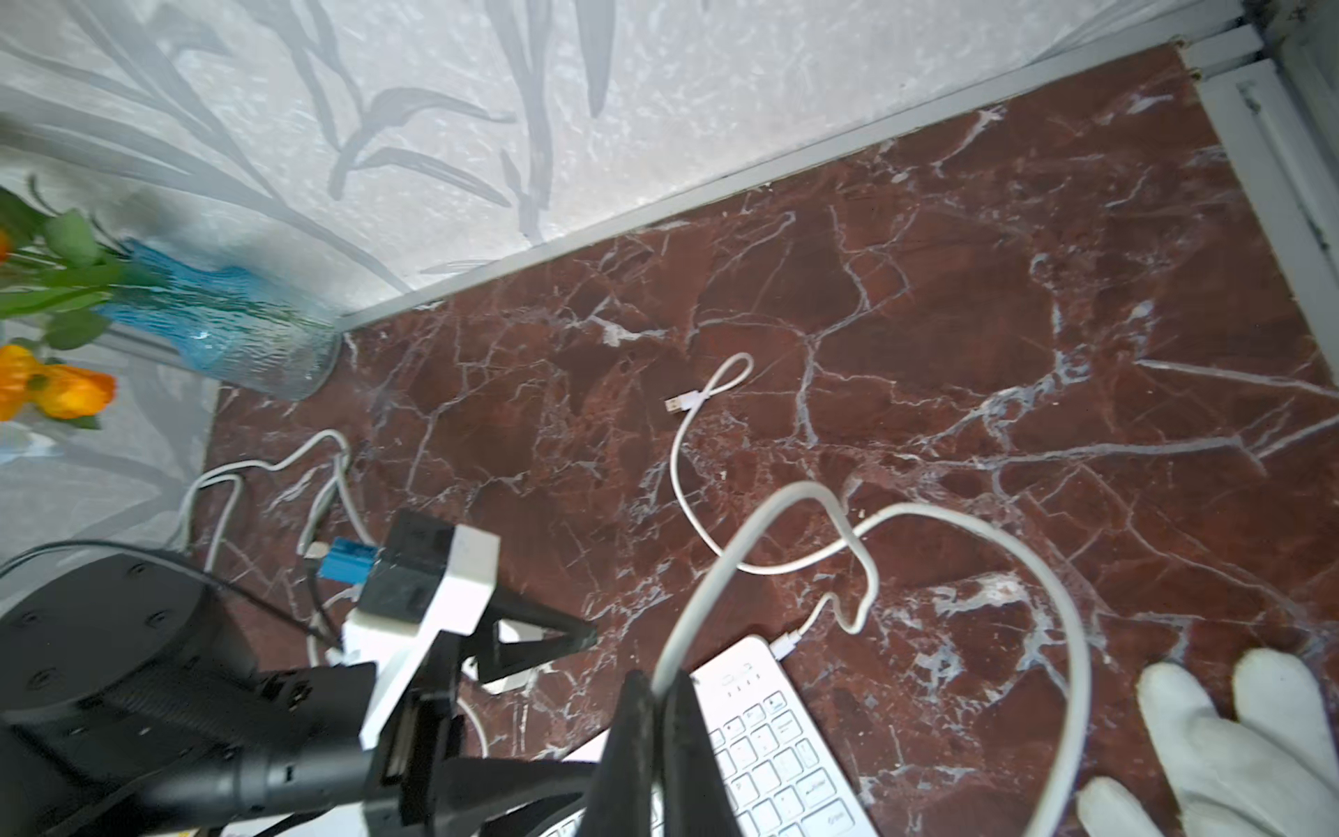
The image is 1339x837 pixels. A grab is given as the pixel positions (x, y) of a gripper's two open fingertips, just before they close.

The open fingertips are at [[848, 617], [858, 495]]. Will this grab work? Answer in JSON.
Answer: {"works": true}

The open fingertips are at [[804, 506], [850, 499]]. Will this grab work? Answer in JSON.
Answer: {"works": true}

